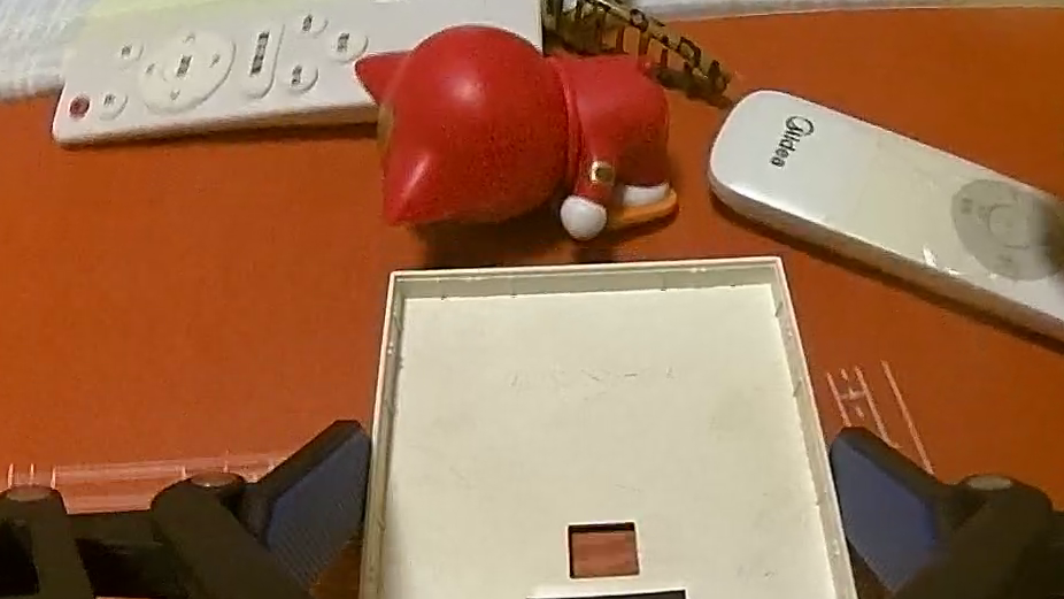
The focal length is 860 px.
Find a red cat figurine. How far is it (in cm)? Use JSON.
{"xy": [487, 129], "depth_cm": 17.7}
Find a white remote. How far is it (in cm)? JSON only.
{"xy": [807, 170], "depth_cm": 20.3}
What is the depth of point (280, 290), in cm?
18.9
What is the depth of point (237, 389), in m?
0.172
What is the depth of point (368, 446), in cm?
14.0
